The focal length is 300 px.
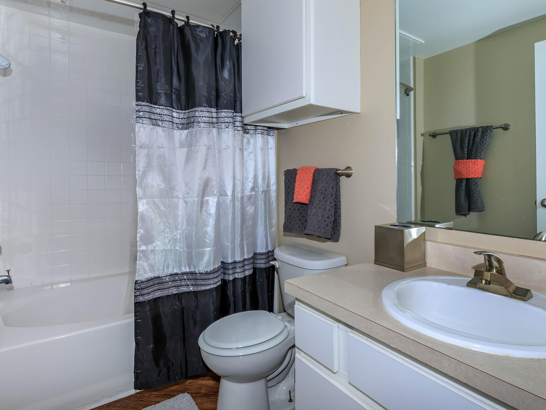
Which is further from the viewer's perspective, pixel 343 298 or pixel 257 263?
pixel 257 263

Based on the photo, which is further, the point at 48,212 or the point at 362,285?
the point at 48,212

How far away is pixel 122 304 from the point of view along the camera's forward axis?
7.24ft

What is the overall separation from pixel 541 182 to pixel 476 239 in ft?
0.89

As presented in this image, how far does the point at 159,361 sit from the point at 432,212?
160 centimetres

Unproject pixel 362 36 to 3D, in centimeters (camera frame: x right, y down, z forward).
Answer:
(43, -81, 142)

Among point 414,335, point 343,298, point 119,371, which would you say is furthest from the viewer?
point 119,371

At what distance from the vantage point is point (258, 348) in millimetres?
1316

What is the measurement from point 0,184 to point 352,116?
2.19 meters

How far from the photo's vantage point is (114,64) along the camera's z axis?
228 centimetres

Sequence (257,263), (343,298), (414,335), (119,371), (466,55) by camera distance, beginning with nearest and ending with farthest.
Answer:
1. (414,335)
2. (343,298)
3. (466,55)
4. (119,371)
5. (257,263)

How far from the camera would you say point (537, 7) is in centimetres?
89

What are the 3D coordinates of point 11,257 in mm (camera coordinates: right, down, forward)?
(-1686, 340, 2005)

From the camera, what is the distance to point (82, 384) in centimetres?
153

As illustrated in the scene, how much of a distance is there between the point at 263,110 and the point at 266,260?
0.97m

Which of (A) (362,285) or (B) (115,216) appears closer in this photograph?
(A) (362,285)

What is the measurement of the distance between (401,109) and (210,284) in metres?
1.36

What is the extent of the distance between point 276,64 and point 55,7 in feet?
5.25

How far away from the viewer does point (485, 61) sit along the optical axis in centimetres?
100

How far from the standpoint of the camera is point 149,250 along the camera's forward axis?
63.9 inches

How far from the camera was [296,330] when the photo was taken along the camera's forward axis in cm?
101

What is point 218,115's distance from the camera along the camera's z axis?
1.77 metres

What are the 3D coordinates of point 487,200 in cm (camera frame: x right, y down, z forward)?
(75, -2, 102)
